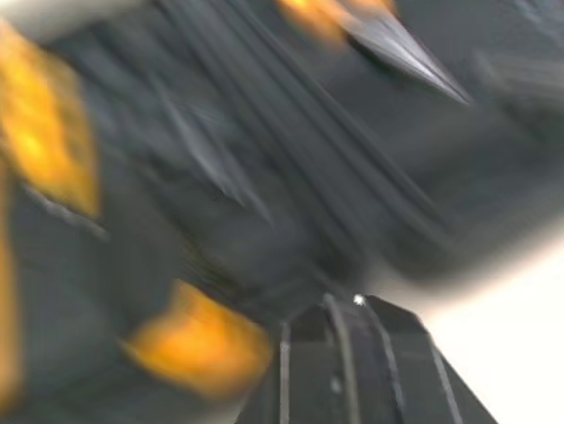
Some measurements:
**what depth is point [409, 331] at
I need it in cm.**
It's 7.4 centimetres away.

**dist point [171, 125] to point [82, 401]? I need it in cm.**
Just about 10.0 centimetres.

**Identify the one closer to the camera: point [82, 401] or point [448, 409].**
That's point [448, 409].

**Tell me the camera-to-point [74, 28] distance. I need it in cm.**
It's about 25.9 centimetres away.

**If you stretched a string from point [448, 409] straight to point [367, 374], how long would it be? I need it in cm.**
1.0 centimetres or so.

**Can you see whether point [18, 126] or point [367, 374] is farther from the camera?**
Point [18, 126] is further.

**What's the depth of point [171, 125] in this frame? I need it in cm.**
Around 19.9 centimetres.

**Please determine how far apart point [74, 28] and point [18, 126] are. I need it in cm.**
6.7 centimetres or so.

